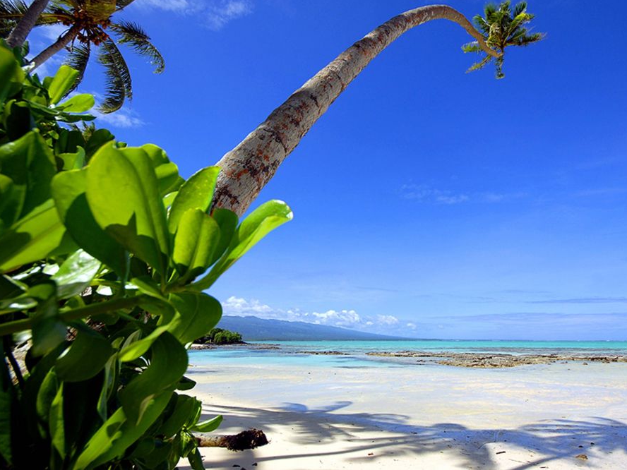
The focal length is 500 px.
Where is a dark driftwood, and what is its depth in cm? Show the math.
Position in the image: (234, 440)
Edges: (198, 442), (267, 439)
Apparent size = √((267 − 198)² + (442 − 439)²) = 69 px
Physical size ≈ 45.0 cm
Depth = focal length × physical size / apparent size = 500 × 45.0 / 69 = 326.1 cm
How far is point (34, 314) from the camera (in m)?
0.752
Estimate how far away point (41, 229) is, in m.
0.762
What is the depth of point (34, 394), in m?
0.907
